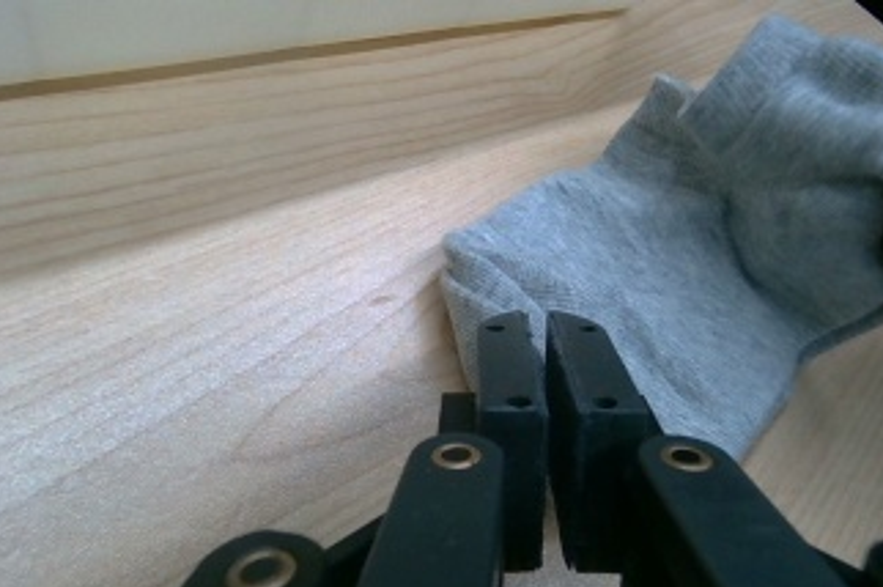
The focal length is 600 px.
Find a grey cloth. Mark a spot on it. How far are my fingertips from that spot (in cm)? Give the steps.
Where the fingertips would meet: at (528, 369), depth ≈ 11.4 cm
Grey cloth: at (697, 240), depth ≈ 15.0 cm
Ahead = object depth - fingertip depth = 15.0 - 11.4 = 3.6 cm
Right of the fingertips ≈ 4.6 cm
Down from the fingertips ≈ -3.0 cm
Total distance = √(ahead² + right² + down²) = √(3.6² + 4.6² + (-3.0)²) = 6.6 cm
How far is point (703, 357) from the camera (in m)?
0.13
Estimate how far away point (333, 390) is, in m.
0.11
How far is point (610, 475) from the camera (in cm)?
6.7
